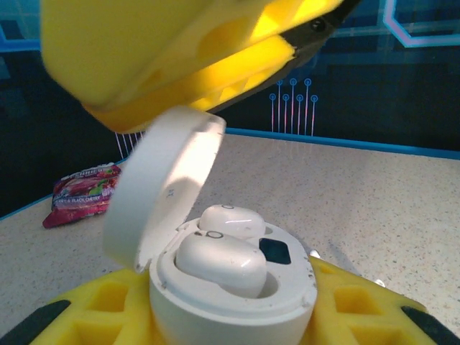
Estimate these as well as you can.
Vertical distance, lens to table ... 9.3 inches
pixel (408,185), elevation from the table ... 0.0 inches
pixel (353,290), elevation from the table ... 7.1 inches
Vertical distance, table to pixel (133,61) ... 9.2 inches
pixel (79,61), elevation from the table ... 9.2 inches
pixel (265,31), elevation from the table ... 9.3 inches
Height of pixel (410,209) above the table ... 0.0 inches
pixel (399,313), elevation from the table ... 7.1 inches
